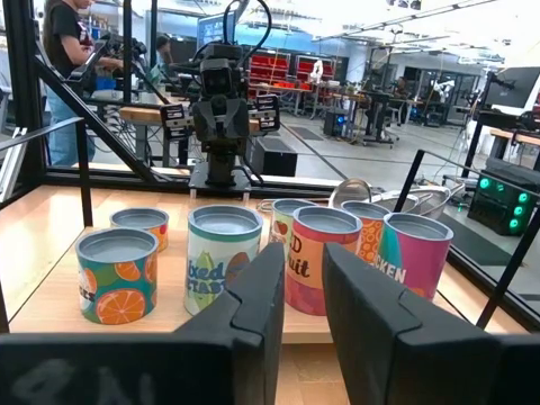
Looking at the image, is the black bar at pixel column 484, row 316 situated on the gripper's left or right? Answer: right
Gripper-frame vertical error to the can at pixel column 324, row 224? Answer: 3.2 in down
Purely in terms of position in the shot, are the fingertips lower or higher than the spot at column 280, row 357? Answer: higher
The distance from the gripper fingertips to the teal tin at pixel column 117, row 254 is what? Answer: 9.3 in
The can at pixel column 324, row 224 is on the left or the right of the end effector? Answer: right
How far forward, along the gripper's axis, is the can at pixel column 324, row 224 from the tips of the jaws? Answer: 8.5 in
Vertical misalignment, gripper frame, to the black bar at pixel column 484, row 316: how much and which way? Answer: 6.4 in down
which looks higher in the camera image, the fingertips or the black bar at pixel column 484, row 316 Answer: the fingertips
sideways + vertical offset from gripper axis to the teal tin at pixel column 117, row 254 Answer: 5.5 in left, 3.5 in down
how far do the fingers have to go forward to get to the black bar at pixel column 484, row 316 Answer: 7.3 in
